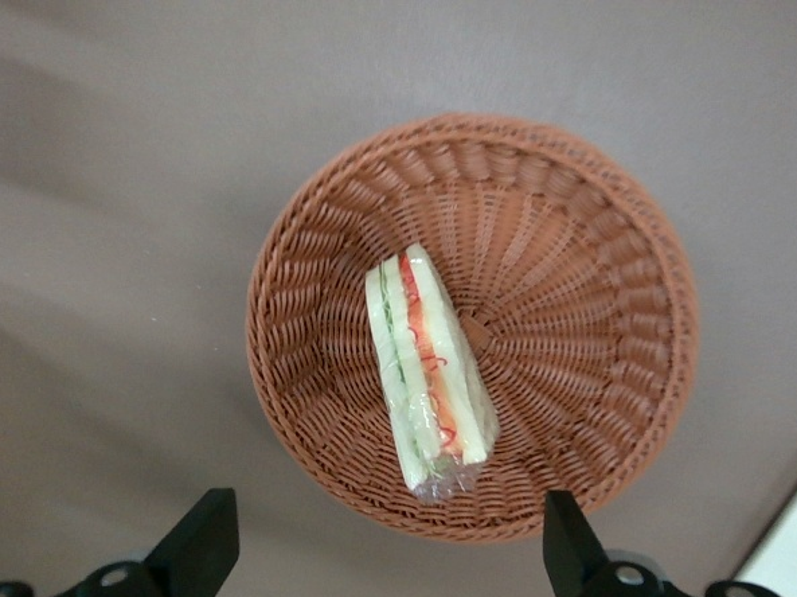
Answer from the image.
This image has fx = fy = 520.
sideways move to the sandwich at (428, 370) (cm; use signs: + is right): 1.0
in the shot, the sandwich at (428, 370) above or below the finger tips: above
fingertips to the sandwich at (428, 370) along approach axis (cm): 14.6
